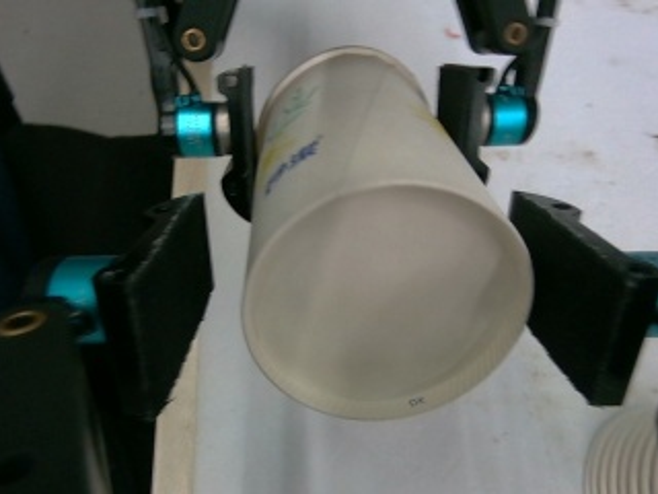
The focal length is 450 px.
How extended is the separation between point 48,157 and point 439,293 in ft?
1.117

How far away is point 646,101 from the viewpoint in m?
0.275

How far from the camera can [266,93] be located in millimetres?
243

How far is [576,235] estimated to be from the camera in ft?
0.261

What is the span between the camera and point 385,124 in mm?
84

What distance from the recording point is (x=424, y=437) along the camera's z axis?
0.180 meters

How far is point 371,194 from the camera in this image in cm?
6.8

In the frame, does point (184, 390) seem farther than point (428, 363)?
Yes

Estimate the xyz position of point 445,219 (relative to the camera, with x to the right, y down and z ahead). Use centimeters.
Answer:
(1.8, -0.4, 7.2)

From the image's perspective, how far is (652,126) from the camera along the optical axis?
10.54 inches

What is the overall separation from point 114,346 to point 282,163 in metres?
0.043

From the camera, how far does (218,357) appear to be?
0.184 m

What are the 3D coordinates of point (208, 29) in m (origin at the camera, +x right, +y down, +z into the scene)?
(-0.029, -0.052, 0.107)

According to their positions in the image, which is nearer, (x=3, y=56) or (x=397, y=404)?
(x=397, y=404)

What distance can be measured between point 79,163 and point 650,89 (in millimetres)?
390

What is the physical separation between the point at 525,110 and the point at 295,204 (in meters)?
0.087

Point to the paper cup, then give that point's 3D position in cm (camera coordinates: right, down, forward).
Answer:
(389, 268), at (1.0, 0.4, 7.5)
